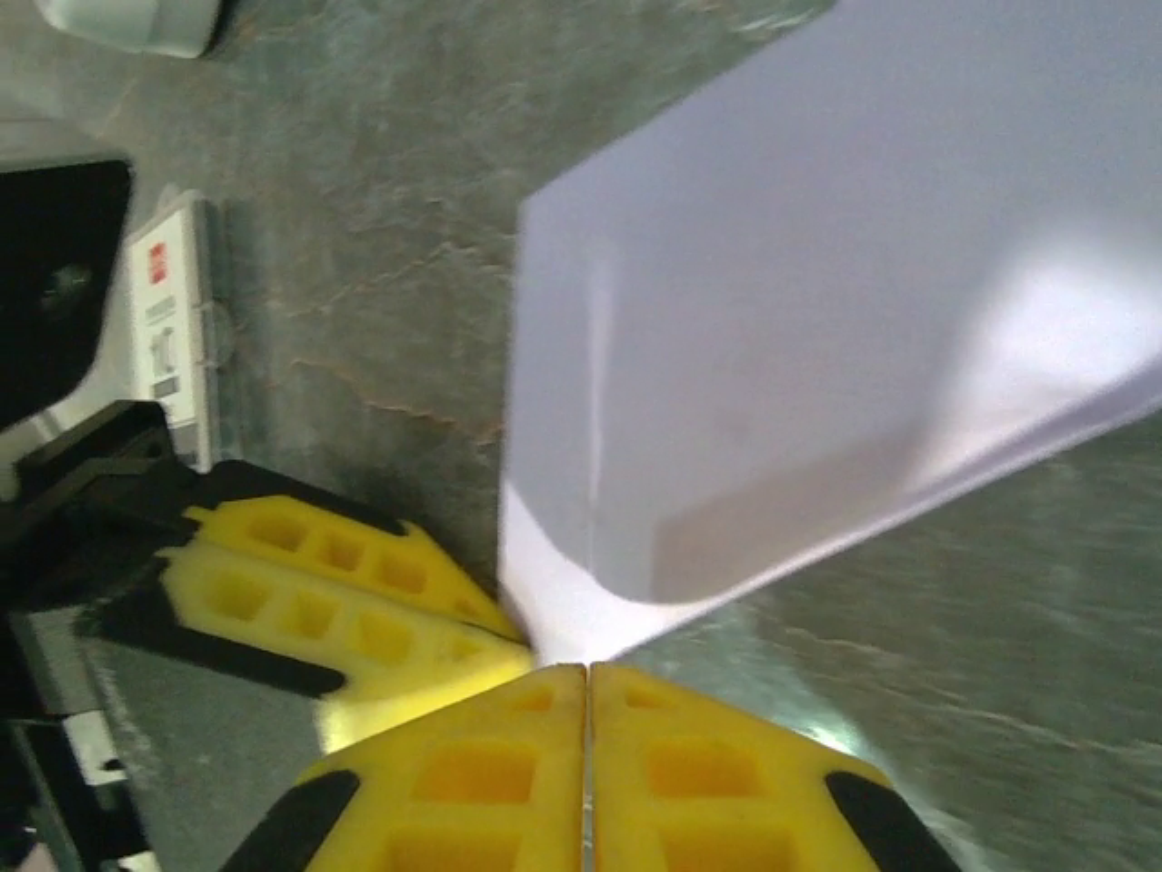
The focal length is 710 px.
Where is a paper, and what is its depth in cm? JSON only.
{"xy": [854, 286], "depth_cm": 9.8}
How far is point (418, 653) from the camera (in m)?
0.118
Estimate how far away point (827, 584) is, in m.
0.101
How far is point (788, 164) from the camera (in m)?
0.103
